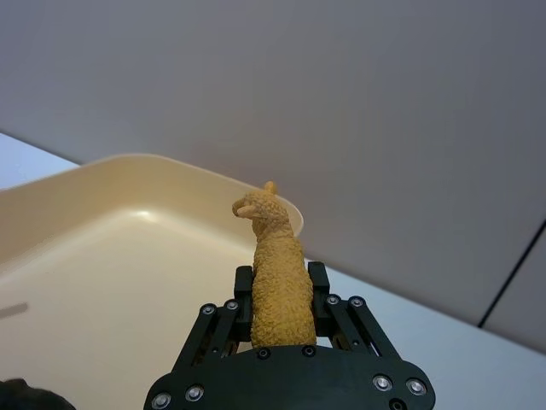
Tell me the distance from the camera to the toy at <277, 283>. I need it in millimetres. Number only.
154
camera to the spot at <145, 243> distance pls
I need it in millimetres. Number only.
384
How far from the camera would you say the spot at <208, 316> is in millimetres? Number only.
142
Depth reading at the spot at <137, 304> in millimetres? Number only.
311
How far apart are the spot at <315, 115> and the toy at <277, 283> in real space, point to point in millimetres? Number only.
250
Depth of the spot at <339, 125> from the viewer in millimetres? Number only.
357
